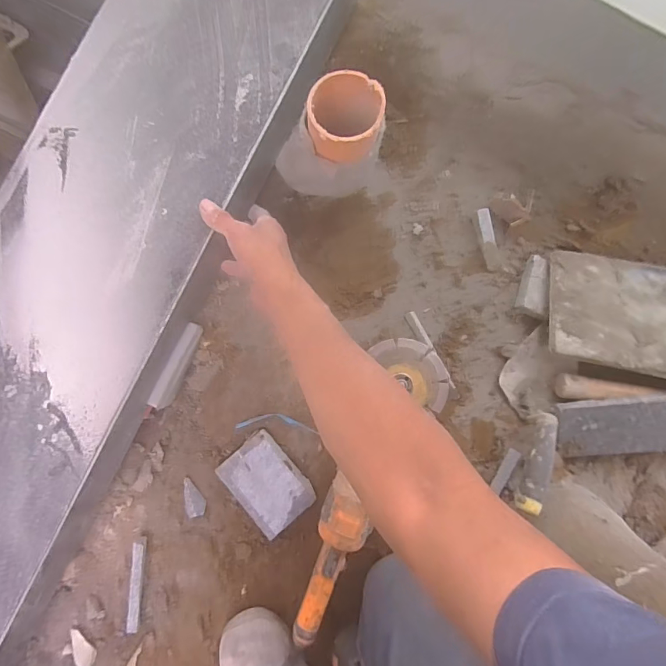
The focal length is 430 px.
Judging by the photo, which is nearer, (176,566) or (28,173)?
(28,173)

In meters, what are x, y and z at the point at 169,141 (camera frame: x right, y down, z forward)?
(-0.189, -0.221, 0.492)

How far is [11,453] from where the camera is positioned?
1.529ft

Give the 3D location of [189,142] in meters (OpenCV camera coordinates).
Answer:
(-0.167, -0.221, 0.494)

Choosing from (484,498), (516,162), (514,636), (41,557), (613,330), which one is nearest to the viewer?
(514,636)

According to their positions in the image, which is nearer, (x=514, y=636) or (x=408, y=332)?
(x=514, y=636)

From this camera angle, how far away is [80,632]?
563mm

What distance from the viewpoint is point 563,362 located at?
59.9 centimetres

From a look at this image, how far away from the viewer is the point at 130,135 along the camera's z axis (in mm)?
489

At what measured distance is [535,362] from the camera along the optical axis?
59.6cm

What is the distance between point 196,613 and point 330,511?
25.2 centimetres

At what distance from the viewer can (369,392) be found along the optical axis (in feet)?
1.157

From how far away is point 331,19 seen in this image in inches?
20.80

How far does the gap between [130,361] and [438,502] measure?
366 millimetres

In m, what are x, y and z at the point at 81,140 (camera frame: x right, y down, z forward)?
(-0.289, -0.221, 0.488)

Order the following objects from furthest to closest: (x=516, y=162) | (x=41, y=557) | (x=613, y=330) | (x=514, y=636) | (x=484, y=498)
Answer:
1. (x=516, y=162)
2. (x=613, y=330)
3. (x=41, y=557)
4. (x=484, y=498)
5. (x=514, y=636)

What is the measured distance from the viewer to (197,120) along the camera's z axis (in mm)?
495

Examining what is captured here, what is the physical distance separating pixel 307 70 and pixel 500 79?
0.905 feet

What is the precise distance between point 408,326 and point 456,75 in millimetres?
357

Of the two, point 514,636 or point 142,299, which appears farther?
point 142,299

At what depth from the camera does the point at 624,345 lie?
553mm

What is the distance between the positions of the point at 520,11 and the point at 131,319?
2.058 feet

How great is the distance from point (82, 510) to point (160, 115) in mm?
470
